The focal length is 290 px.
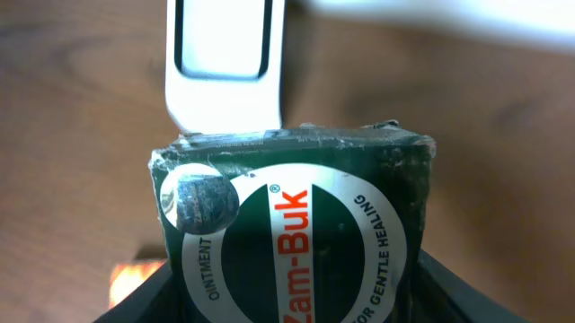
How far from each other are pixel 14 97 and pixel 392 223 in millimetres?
382

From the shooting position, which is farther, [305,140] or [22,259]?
[22,259]

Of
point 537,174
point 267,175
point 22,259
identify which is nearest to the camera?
point 267,175

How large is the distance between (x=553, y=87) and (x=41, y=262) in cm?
47.8

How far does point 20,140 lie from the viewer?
284mm

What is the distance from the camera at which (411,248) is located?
0.231ft

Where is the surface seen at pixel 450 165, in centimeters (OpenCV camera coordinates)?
(14.1, 0.4, 24.6)

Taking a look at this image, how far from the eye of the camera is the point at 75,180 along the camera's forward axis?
27.1cm

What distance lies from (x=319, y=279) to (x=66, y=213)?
28.7 centimetres

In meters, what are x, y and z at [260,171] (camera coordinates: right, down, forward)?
(-0.005, 0.003, 0.065)

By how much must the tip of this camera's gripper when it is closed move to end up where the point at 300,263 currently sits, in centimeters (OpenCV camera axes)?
(0.4, -1.0, -2.5)

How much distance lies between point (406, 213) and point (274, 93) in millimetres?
149

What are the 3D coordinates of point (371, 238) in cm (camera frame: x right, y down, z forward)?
(2.1, 1.9, 6.9)

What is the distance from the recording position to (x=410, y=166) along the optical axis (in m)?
0.065

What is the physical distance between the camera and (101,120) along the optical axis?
27.9 cm

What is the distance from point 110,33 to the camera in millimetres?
295

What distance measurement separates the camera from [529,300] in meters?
0.224

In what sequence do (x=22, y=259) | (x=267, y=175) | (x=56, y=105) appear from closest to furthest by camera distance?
(x=267, y=175)
(x=22, y=259)
(x=56, y=105)

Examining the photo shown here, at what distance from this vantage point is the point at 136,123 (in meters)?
0.275

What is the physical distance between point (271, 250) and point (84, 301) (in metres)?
0.269

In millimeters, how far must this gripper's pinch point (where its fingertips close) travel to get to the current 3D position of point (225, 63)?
148

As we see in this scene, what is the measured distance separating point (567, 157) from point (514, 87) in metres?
0.071

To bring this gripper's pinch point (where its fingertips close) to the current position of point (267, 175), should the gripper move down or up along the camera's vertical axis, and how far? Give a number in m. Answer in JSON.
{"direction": "up", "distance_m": 0.031}

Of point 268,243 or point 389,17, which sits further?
point 389,17

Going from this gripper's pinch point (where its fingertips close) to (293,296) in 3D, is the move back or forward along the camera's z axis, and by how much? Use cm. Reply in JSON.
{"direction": "back", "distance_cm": 2.2}

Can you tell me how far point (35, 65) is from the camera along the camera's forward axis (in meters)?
0.297
